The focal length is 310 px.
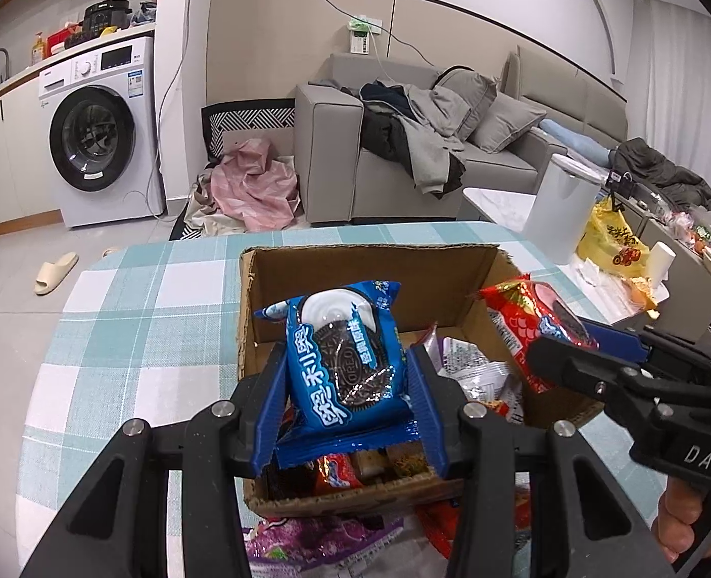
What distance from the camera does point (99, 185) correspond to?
4.079ft

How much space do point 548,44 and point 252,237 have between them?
9.959 feet

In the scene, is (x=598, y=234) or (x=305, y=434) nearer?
(x=305, y=434)

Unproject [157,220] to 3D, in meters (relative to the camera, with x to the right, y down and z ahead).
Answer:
(-1.209, -0.398, 1.580)

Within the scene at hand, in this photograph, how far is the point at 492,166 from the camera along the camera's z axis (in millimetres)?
1528

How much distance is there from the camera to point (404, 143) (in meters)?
1.38

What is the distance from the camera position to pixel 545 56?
5.717 ft

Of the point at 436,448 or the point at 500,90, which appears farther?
the point at 500,90

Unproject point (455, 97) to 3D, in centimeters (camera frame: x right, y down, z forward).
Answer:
(59.8, -112.1, 151.1)

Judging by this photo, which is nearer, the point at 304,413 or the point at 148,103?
the point at 304,413

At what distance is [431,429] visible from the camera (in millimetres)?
76

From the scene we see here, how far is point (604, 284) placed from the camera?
2.279 ft

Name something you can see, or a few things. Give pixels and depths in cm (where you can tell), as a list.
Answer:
- yellow bag (610, 240): 73.8 cm
- blue Oreo packet (345, 359): 11.0 cm
- teal checked cloth (130, 317): 32.1 cm
- purple packet (306, 539)
- open cardboard box (372, 266): 27.2 cm

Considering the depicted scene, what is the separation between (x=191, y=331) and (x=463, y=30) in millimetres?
2518

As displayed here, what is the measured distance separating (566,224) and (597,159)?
6.661ft

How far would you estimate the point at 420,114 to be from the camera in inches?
59.15

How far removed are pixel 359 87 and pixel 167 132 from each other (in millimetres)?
1213

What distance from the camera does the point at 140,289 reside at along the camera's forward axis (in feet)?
1.18
